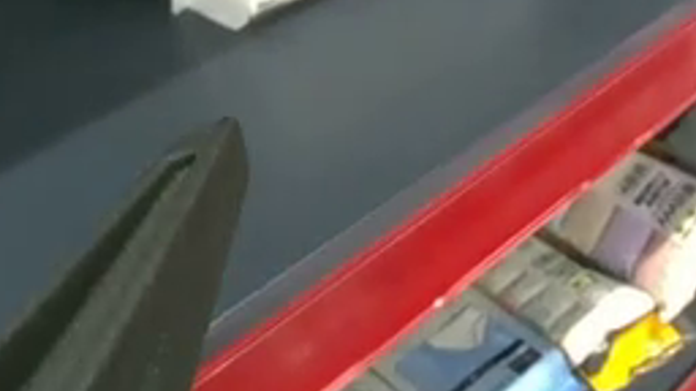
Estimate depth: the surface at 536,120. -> Roughly 14.7 in.
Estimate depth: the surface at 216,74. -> Roughly 17.4 in.
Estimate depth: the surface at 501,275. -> Roughly 32.6 in.
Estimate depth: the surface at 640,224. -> Roughly 31.7 in.
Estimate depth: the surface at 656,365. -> Roughly 30.1 in.
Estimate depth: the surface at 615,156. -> Roughly 15.8 in.
